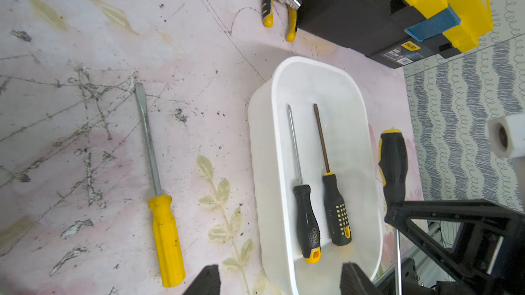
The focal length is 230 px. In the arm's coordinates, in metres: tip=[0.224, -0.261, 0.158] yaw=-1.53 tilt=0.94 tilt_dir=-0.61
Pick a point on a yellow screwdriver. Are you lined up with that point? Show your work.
Yellow screwdriver: at (165, 231)
Going straight down, the gripper lands at: (179, 240)
Offset right in the image ≈ -0.017 m
Offset up in the image ≈ 0.009 m
Image right, in the arm's axes = (cos(yaw), sin(yaw)) = (cos(-1.53), sin(-1.53)) = (0.041, -0.999)
Image up, in the arm's axes = (-sin(yaw), cos(yaw)) = (0.999, 0.041)
Move = offset right × image right + offset up × image up = -0.017 × (0.041, -0.999) + 0.009 × (0.999, 0.041) = (0.008, 0.017) m
Target = tip + move = (0.224, -0.261) + (0.008, 0.017) = (0.232, -0.244) m
Distance to move = √(0.008² + 0.017²) = 0.019 m
Lined up (within 0.02 m)? 0.019 < 0.02, so yes
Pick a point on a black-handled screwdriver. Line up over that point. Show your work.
Black-handled screwdriver: at (305, 218)
Going straight down, the gripper lands at: (179, 240)
Offset right in the image ≈ 0.140 m
Offset up in the image ≈ 0.013 m
Image right, in the arm's axes = (cos(yaw), sin(yaw)) = (cos(-1.53), sin(-1.53)) = (0.041, -0.999)
Image up, in the arm's axes = (-sin(yaw), cos(yaw)) = (0.999, 0.041)
Move = offset right × image right + offset up × image up = 0.140 × (0.041, -0.999) + 0.013 × (0.999, 0.041) = (0.019, -0.139) m
Target = tip + move = (0.224, -0.261) + (0.019, -0.139) = (0.243, -0.400) m
Distance to move = √(0.019² + (-0.139)²) = 0.140 m
Lined up to begin with (within 0.02 m)? 0.140 ≥ 0.02, so no
